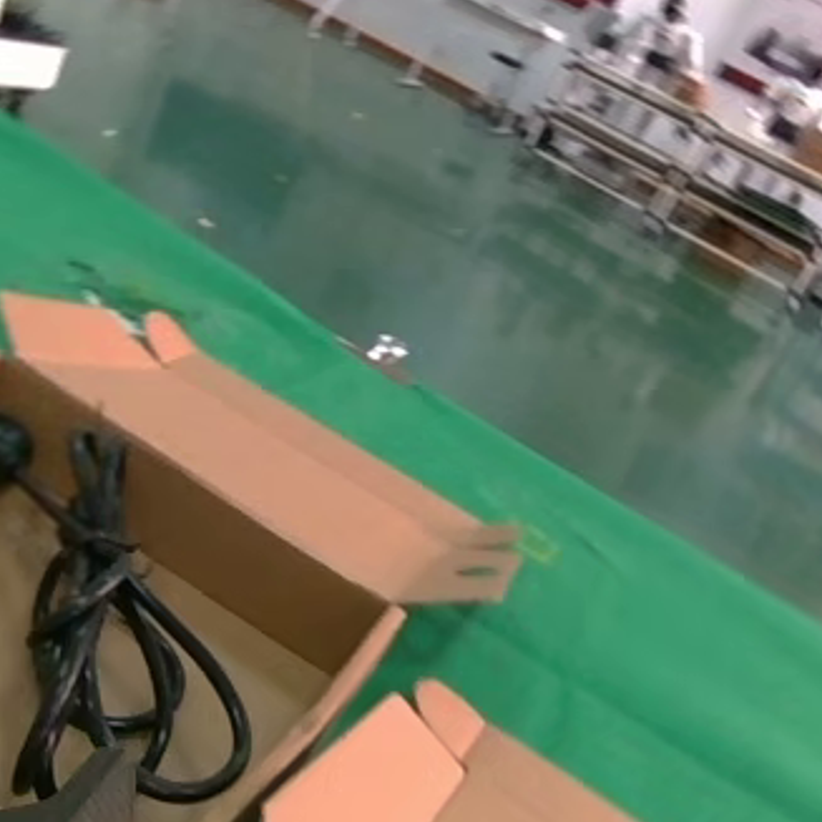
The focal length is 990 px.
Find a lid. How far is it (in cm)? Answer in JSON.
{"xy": [390, 536], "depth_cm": 57.4}
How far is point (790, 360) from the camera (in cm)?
526.9
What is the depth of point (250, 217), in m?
3.65
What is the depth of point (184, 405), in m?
0.60
